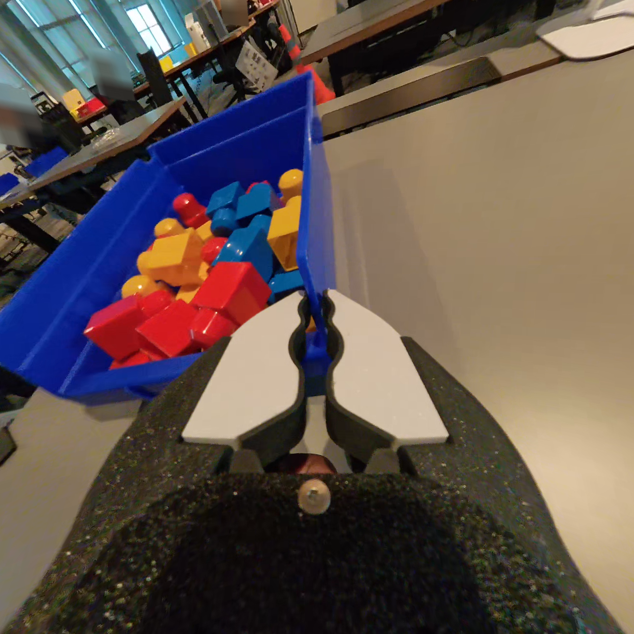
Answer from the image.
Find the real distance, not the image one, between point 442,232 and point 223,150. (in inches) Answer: 10.4
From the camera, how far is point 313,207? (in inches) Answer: 5.8
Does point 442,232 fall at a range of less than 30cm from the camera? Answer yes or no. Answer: yes
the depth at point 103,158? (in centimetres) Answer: 181.6
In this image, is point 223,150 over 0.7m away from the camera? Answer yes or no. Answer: no
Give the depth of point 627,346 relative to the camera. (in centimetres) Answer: 13.6
